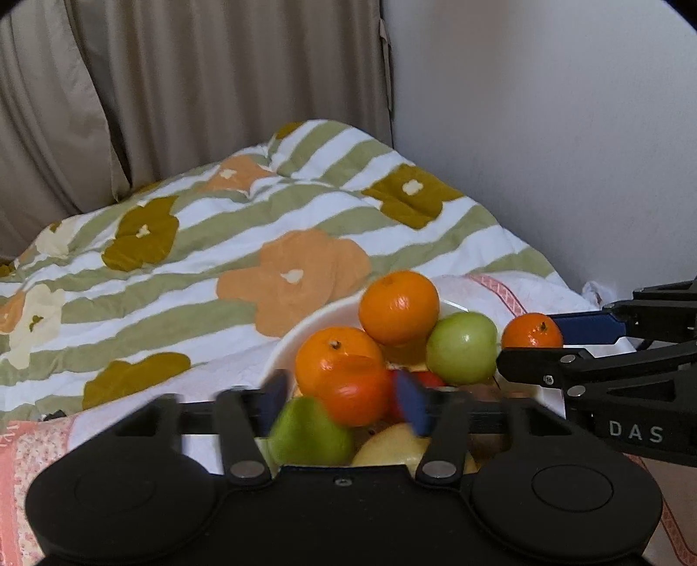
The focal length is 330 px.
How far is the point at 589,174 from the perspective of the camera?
54.1cm

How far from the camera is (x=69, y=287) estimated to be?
2.035 feet

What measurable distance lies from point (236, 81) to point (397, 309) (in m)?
1.13

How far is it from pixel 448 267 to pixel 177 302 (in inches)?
20.01

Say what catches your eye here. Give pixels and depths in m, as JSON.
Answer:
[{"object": "green apple", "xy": [462, 348], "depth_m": 0.208}, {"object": "small mandarin", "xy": [532, 333], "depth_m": 0.148}, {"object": "white bowl", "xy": [296, 335], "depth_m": 0.242}, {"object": "striped floral quilt", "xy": [218, 244], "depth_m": 0.666}, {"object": "pale yellow apple", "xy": [392, 451], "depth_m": 0.149}, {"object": "orange", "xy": [399, 307], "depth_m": 0.218}]

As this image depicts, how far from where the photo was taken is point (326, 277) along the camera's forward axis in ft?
1.90

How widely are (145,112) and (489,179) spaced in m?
1.16

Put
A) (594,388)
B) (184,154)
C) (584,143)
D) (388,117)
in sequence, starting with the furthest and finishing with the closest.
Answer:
1. (388,117)
2. (184,154)
3. (584,143)
4. (594,388)

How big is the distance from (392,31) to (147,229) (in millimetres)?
1081

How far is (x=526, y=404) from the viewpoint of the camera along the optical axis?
0.284ft

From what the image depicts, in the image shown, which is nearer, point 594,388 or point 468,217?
point 594,388

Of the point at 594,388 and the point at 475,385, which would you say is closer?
the point at 594,388

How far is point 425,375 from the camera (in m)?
0.21

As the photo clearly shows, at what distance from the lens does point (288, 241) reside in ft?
2.16

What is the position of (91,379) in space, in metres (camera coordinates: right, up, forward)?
(-0.489, -0.150, 0.478)

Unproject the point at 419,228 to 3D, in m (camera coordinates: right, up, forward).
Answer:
(0.162, 0.157, 0.666)

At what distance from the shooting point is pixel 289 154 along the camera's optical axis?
3.047 ft

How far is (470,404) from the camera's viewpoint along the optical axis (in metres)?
0.09
